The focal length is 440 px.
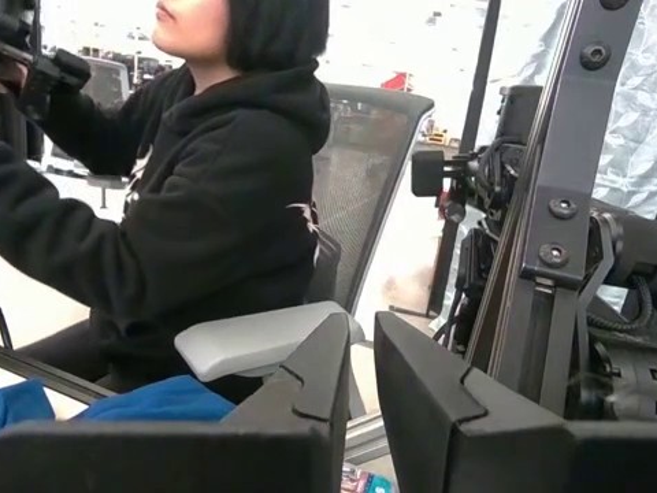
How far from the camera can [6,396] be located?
0.864 feet

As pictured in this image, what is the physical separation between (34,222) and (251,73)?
0.846ft

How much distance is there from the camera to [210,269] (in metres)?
0.42

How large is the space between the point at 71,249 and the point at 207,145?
0.16 metres

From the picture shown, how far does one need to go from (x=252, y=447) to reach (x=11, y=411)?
300mm

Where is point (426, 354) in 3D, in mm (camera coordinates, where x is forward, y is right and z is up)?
(78, 17, -19)

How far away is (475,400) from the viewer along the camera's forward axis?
6.3 cm

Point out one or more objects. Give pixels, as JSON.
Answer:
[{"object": "person", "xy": [196, 206]}]

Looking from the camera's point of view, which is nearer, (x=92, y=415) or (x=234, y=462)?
(x=234, y=462)

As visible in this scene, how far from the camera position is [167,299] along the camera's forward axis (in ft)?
1.35

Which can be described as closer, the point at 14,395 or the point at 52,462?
the point at 52,462

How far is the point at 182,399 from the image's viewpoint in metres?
0.29

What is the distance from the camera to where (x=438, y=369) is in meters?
0.07

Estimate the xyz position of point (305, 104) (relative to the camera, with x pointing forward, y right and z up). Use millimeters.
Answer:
(467, -24, 149)

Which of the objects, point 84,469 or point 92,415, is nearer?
point 84,469

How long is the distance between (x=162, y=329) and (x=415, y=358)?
412 mm

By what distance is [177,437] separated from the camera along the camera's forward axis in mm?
34

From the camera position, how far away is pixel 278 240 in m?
0.46
